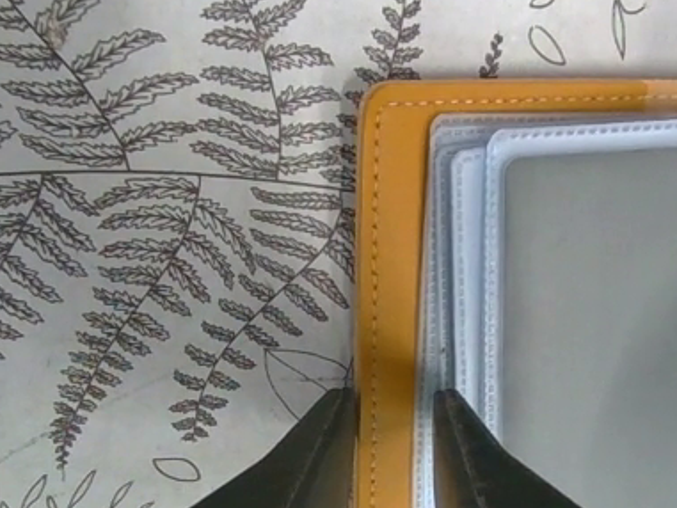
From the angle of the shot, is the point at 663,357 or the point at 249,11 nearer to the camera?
the point at 249,11

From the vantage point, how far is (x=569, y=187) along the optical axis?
5.47 inches

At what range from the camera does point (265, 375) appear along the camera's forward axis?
0.143 metres

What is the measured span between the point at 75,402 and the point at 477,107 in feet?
0.287

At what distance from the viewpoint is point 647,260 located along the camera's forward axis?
0.475 feet

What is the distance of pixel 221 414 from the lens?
143mm

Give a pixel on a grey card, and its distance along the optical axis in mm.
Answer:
[615, 336], 148 mm

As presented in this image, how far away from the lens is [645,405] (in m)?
0.153

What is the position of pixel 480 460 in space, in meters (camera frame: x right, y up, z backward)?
(0.019, -0.028, -0.101)

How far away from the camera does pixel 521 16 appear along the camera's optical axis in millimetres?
141

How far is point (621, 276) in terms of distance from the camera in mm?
145

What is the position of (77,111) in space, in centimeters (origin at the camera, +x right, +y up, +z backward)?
(-4.0, 2.2, -12.4)

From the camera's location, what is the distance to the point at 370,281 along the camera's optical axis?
0.461ft

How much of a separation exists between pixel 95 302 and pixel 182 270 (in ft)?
0.050

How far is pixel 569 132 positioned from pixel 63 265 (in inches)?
3.57

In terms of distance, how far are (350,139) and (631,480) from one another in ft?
0.309

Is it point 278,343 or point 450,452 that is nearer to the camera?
point 450,452

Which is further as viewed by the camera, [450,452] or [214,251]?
[214,251]
